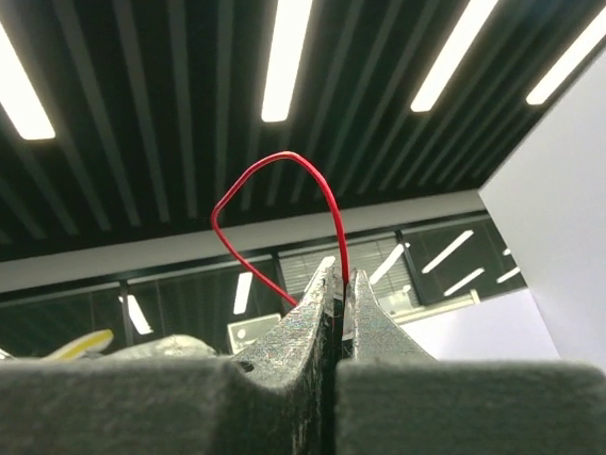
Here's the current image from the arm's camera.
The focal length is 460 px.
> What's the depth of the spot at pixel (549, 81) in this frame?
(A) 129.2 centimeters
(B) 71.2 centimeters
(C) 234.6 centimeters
C
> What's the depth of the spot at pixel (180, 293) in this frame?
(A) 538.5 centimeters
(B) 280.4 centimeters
B
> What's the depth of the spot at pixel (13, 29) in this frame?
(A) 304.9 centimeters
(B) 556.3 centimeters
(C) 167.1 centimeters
C
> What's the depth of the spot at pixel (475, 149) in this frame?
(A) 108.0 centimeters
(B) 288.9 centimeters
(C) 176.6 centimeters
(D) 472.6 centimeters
B
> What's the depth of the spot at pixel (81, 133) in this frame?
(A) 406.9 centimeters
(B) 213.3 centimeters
B
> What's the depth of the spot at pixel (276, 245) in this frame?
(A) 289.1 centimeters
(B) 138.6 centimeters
A
